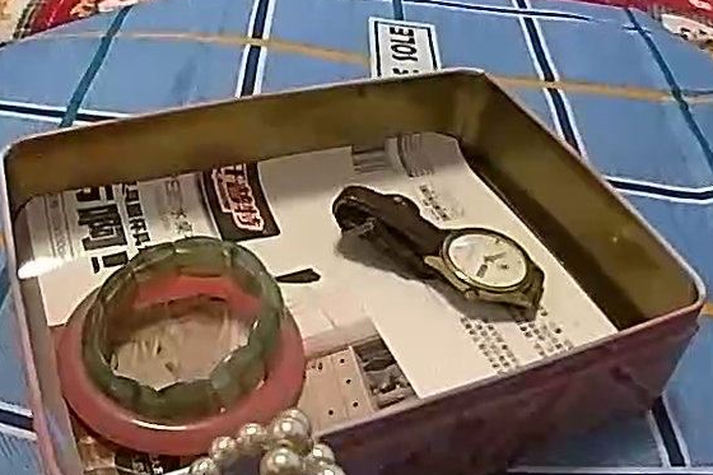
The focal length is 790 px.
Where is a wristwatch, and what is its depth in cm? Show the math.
Pixel: (484, 262)
Opposite edges: (332, 209), (542, 286)
Span in the image = √((542 − 332)² + (286 − 209)²) = 224 px
Physical span ≈ 8.2 cm
Depth = focal length × physical span ÷ span in the image = 790 × 8.2 ÷ 224 = 28.9 cm
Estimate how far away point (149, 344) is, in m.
0.26
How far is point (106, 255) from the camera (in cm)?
28.4
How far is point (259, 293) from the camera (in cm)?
24.5
